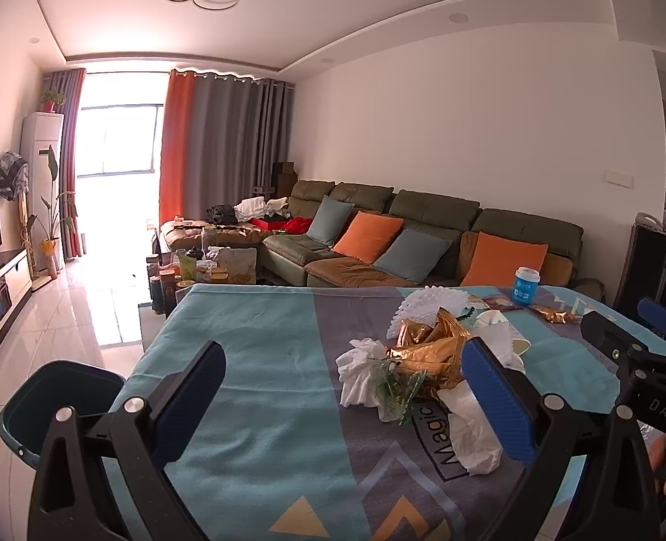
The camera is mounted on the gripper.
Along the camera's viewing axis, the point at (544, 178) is 157 cm out.
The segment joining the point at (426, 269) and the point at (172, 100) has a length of 358 cm.
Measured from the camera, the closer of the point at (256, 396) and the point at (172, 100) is the point at (256, 396).
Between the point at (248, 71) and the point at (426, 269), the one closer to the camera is the point at (426, 269).
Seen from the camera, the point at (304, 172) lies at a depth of 377 cm.
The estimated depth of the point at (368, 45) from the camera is 243 cm.
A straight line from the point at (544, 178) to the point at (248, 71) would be 373 cm long.
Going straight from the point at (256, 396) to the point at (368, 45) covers 334 cm.
